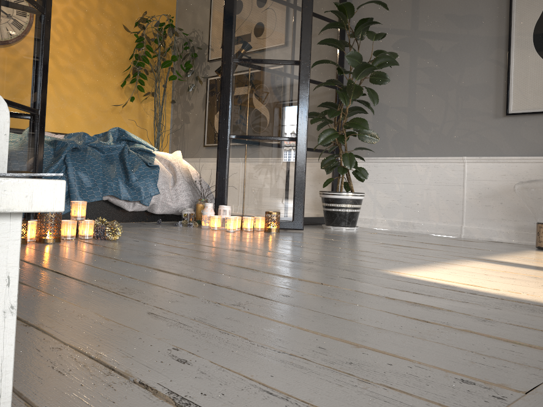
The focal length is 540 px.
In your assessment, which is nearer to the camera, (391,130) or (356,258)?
(356,258)

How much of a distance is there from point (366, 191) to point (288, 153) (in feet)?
3.51

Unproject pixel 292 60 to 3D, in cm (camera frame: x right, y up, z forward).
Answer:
(15, 103, 385)

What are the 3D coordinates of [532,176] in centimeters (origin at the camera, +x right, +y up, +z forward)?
(178, 18, 369)

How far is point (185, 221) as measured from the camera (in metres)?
3.89

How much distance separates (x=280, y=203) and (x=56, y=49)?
334 centimetres

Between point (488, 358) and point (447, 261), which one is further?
point (447, 261)

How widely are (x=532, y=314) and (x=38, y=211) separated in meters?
1.46

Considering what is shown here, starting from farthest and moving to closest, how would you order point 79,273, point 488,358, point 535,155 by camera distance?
point 535,155
point 79,273
point 488,358

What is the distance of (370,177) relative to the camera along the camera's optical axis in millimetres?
4622

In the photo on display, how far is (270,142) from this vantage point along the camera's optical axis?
3.88m

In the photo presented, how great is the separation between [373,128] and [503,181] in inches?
46.9

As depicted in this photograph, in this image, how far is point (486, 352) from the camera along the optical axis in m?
1.15

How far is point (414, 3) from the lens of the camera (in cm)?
432

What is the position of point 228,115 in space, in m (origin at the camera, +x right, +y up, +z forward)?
(-0.31, 0.63, 3.86)

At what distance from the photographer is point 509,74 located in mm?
3766

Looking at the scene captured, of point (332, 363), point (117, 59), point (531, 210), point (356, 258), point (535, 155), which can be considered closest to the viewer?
point (332, 363)

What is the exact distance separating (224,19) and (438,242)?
214 cm

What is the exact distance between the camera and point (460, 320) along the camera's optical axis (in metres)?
1.41

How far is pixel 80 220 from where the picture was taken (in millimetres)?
2755

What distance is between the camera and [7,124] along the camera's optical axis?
413mm

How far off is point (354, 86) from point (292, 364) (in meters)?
3.03

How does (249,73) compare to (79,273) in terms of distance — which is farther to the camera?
(249,73)
